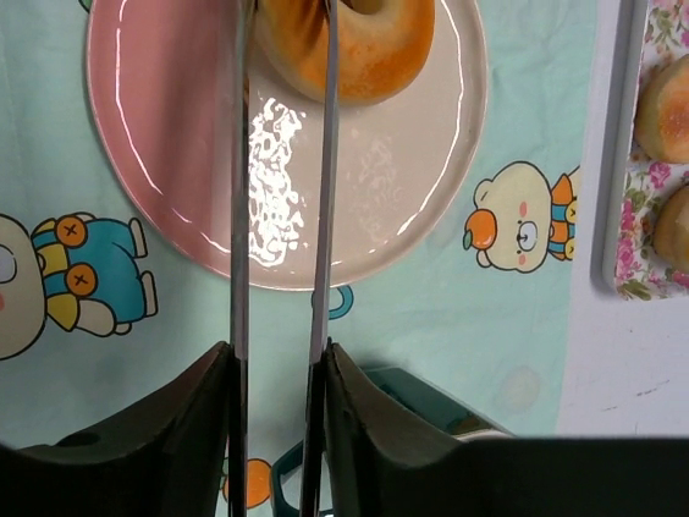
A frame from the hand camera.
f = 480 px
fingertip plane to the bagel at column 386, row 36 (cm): 15
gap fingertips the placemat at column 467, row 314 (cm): 20
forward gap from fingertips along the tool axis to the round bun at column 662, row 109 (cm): 19
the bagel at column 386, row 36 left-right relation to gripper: right
